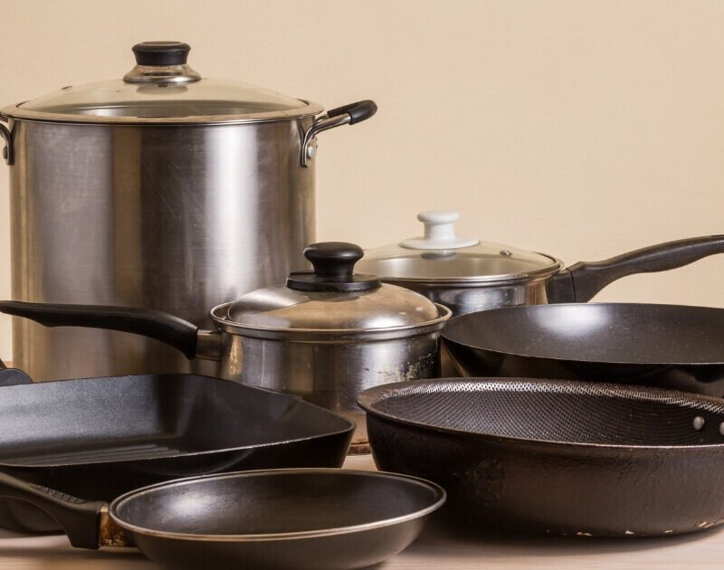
Between the pan rim at (280, 536) and the stainless steel pot body at (150, 230), the one that comes first in depth is the pan rim.
Physically, the pan rim at (280, 536) is about 0.2 m in length.
